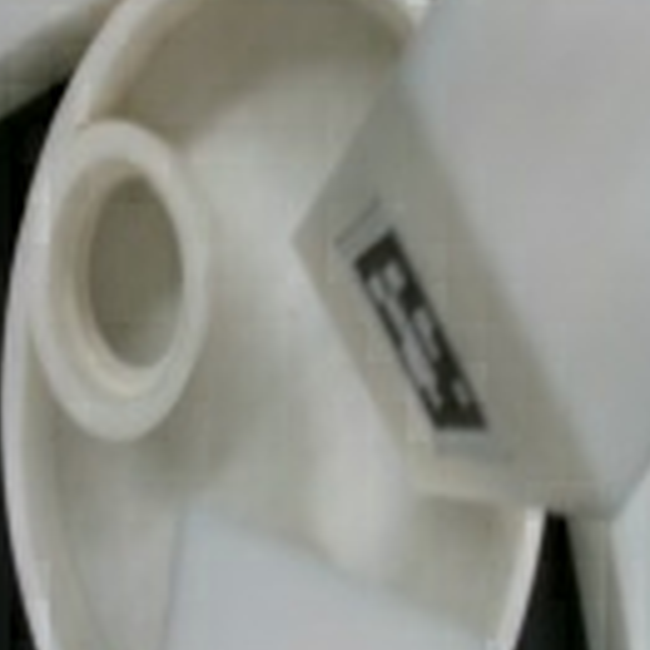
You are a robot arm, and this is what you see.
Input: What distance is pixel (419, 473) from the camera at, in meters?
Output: about 0.135 m
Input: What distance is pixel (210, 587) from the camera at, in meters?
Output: about 0.081 m
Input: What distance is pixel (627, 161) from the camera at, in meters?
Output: about 0.079 m
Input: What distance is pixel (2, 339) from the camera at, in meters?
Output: about 0.171 m
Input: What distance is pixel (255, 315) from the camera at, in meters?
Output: about 0.161 m
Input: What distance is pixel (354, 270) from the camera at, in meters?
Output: about 0.120 m
